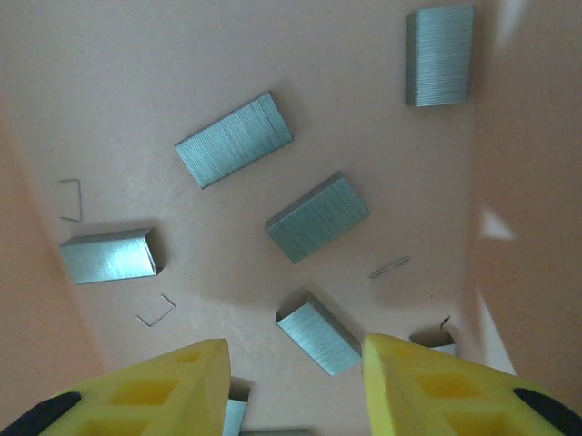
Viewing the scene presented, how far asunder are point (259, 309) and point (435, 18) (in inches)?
3.52

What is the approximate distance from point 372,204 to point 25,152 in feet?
0.31

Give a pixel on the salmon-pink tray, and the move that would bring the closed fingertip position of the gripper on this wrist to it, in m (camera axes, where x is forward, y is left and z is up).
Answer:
[182, 64], offset (-0.009, 0.027, 0.072)

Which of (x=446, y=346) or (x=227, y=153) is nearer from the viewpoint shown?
(x=227, y=153)

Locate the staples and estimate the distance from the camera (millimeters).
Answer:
[235,139], 85 millimeters

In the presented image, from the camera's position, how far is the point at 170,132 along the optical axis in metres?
0.09

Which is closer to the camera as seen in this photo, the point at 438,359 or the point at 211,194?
the point at 438,359

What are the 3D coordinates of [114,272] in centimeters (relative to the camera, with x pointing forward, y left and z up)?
(9.9, 5.0, -1.5)

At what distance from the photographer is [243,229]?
0.329ft

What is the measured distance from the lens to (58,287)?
10.4 centimetres

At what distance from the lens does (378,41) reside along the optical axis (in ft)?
0.26

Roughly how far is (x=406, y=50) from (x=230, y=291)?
8.0cm

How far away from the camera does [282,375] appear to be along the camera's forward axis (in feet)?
0.40

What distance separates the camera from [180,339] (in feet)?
0.38

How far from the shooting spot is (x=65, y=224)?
0.333 feet

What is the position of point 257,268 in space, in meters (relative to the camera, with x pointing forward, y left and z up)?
(0.105, 0.010, -0.015)

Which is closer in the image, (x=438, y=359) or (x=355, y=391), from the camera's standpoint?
(x=438, y=359)

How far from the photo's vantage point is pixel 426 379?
71 mm

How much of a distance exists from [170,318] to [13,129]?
6.8 cm
